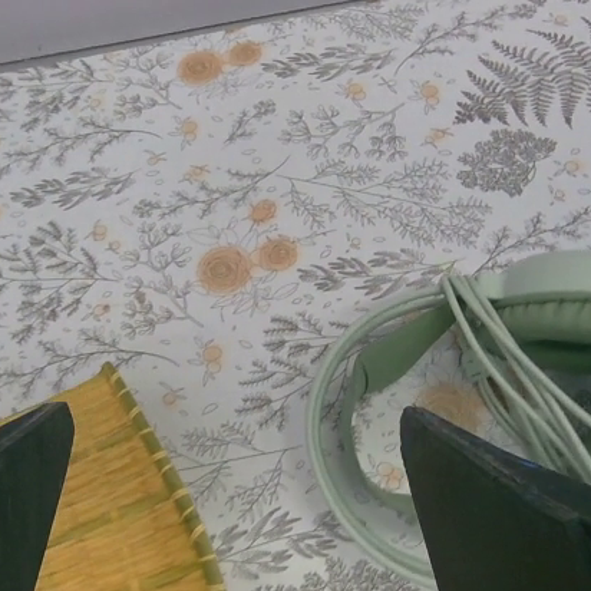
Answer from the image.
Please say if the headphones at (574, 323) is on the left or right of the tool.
Right.
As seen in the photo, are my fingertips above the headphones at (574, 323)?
No.
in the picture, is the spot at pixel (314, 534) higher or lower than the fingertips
Lower.
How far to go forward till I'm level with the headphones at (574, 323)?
105 mm.
